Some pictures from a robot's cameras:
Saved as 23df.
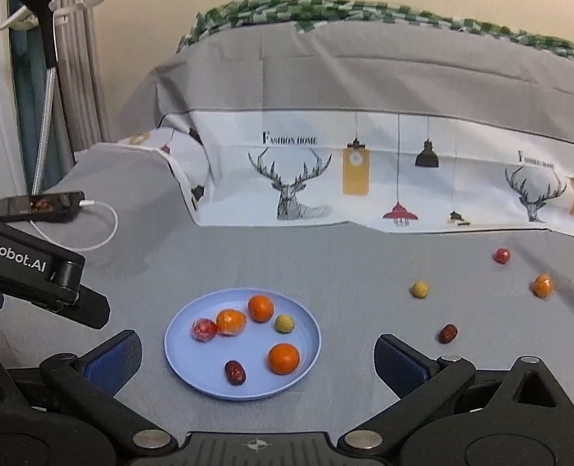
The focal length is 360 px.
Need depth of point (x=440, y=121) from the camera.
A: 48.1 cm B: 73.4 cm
B
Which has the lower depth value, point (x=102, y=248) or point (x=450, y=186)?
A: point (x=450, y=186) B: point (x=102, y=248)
B
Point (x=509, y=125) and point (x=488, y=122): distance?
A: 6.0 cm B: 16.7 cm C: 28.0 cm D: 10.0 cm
A
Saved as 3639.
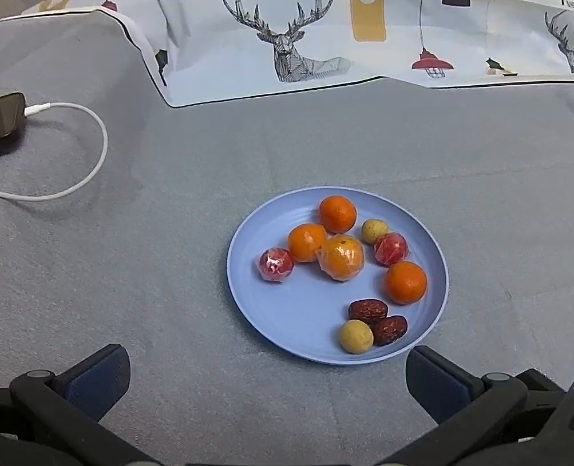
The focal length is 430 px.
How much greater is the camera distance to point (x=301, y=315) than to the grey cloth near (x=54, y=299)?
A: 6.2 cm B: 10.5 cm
B
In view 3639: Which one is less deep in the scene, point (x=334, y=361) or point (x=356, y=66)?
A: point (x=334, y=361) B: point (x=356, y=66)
A
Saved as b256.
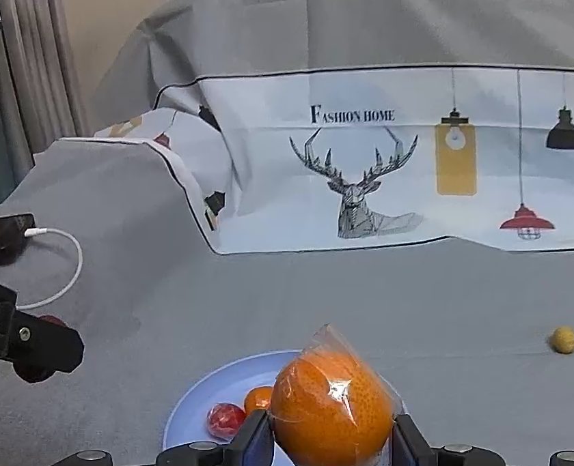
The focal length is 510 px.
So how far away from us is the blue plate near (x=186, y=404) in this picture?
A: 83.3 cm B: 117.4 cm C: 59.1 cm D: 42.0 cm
D
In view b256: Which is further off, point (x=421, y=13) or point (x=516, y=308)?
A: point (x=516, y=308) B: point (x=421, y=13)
B
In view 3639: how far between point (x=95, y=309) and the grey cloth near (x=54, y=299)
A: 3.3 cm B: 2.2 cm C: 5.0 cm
A
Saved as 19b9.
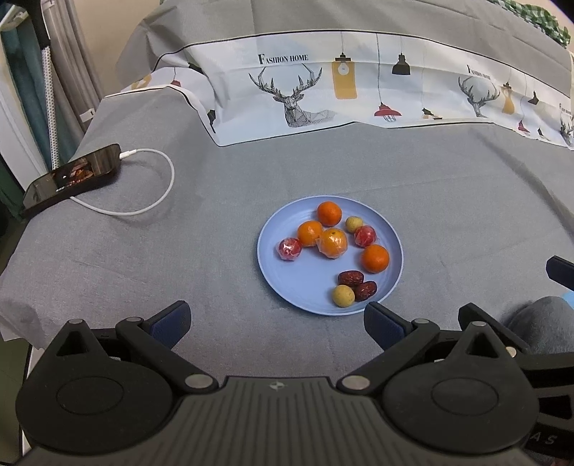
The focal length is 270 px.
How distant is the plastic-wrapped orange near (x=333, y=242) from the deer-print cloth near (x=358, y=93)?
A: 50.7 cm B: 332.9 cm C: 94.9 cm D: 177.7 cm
A
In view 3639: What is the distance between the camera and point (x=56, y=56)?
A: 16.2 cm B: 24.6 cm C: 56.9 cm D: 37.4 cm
D
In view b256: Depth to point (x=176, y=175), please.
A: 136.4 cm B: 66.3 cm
B
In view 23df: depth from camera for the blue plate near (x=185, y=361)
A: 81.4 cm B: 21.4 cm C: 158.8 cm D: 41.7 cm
D
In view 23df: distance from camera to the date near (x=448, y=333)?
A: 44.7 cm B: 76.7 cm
A
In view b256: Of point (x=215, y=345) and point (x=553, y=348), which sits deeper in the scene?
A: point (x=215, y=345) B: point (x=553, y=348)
A
